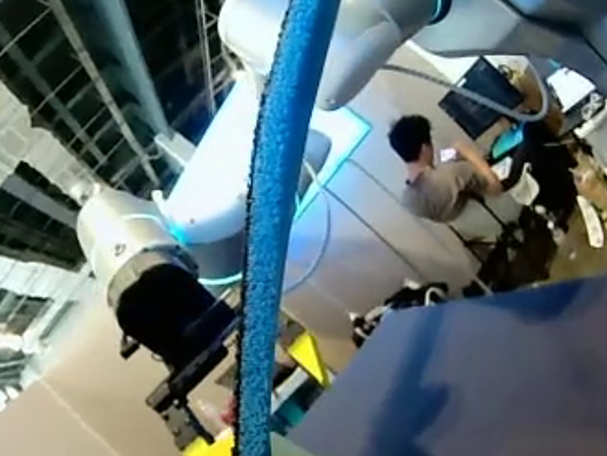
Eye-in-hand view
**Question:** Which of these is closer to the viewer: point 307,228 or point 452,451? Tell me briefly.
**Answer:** In the depth comparison of point 307,228 and point 452,451, the closer one is point 452,451.

